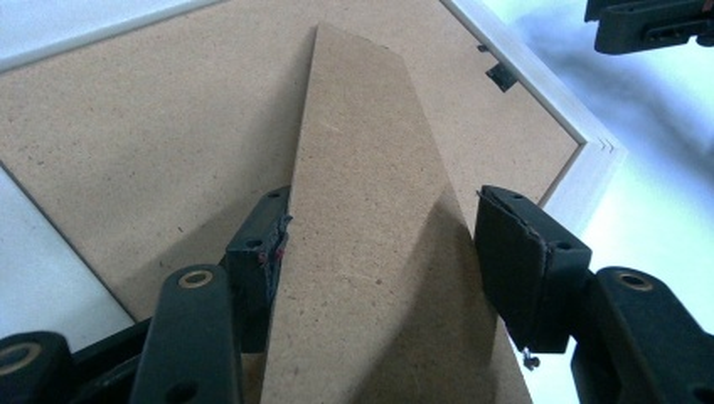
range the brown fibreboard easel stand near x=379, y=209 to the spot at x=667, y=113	30.5 cm
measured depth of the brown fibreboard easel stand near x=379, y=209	9.5 cm
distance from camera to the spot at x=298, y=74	14.7 cm
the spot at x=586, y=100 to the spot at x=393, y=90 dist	18.0 cm
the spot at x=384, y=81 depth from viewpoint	14.0 cm
